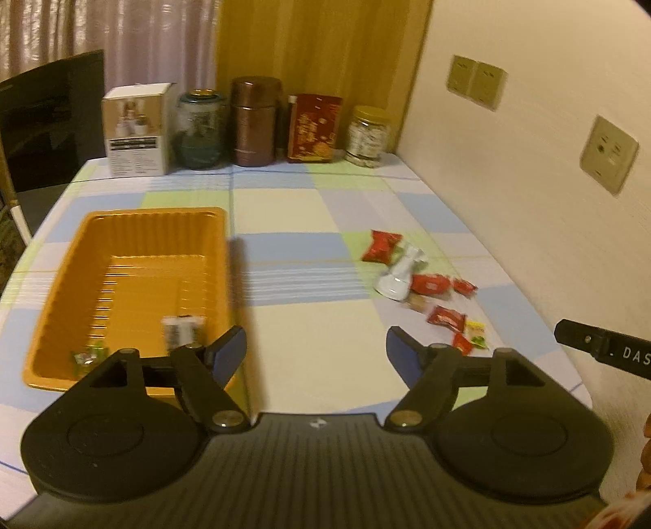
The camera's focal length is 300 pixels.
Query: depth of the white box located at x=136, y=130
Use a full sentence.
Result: The range from the camera to the white box located at x=136, y=130 is 20 in.
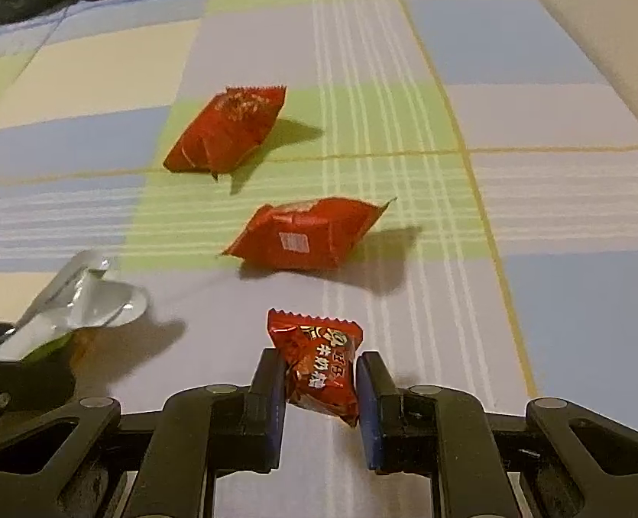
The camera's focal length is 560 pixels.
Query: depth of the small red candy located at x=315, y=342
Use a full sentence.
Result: The range from the camera to the small red candy located at x=315, y=342 is 6 in.
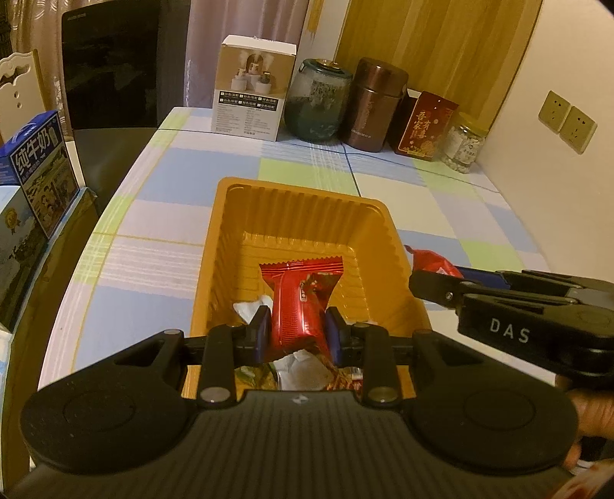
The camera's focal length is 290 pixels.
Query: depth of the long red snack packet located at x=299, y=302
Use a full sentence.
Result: The range from the camera to the long red snack packet located at x=299, y=302 is 6 in.
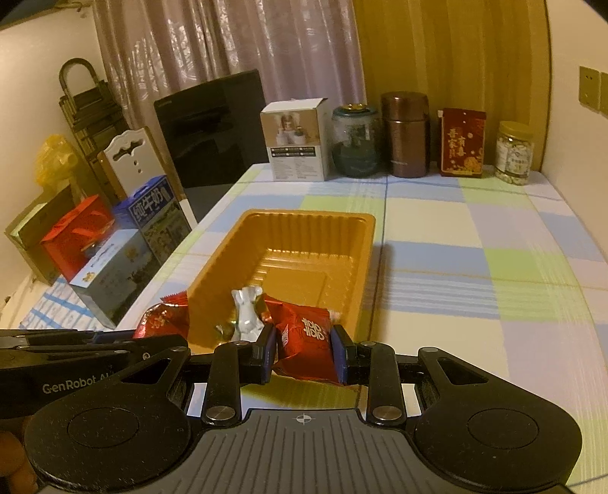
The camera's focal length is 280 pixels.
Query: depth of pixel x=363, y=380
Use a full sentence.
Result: The range from the camera to pixel x=363, y=380 is 4 in.
